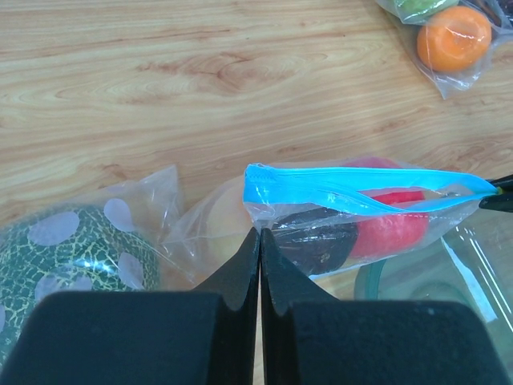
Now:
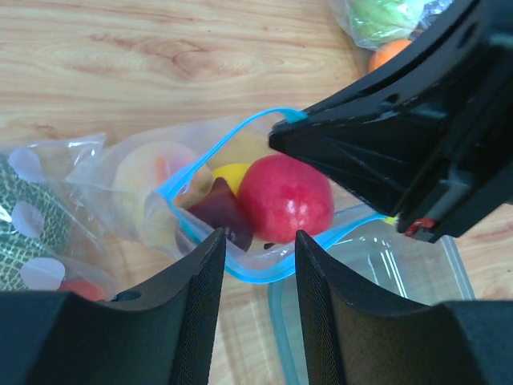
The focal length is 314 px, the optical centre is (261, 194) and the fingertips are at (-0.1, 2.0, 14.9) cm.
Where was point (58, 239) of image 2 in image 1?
[156, 283]
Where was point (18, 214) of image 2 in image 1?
[122, 267]
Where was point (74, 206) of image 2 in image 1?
[162, 247]
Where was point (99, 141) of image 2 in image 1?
[170, 174]
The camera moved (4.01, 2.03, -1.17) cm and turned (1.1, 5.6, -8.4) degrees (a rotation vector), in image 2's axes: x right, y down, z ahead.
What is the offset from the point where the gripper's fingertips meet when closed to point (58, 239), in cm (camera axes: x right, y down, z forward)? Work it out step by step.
Match in image 1: (156, 283)
Lens distortion: small
Corrected for the turn = (156, 283) rotated by (-1.1, -5.6, 8.4) degrees = (107, 274)
Disparity in x = 107 - 58 = 49 px
Pixels from centre = 107 - 261 = -154 px
Depth = (focal length * move right - pixels from centre * move ahead) / disparity = (314 * 4.01 - (-154) * (-1.17)) / 49 = (1259.14 - 180.18) / 49 = 1078.96 / 49 = 22.0 cm
Right of the camera ~ -14.4 cm
Down from the camera ~ 3.2 cm
Offset = (right, down, depth) - fingertips = (-14.4, 3.2, 22.0) - (-0.1, 2.0, 14.9) = (-14.3, 1.2, 7.1) cm
Between the fingers? no
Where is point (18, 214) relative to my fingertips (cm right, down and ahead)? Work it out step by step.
Match in image 1: (122, 267)
Lens distortion: small
Corrected for the turn = (122, 267) rotated by (-1.1, -5.6, 8.4) degrees = (73, 253)
Disparity in x = 73 - 18 = 55 px
Pixels from centre = 73 - 261 = -188 px
Depth = (focal length * move right - pixels from centre * move ahead) / disparity = (314 * 4.01 - (-188) * (-1.17)) / 55 = (1259.14 - 219.96) / 55 = 1039.18 / 55 = 18.9 cm
Right of the camera ~ -14.9 cm
Down from the camera ~ 1.2 cm
Offset = (right, down, depth) - fingertips = (-14.9, 1.2, 18.9) - (-0.1, 2.0, 14.9) = (-14.8, -0.8, 4.0) cm
Between the fingers? no
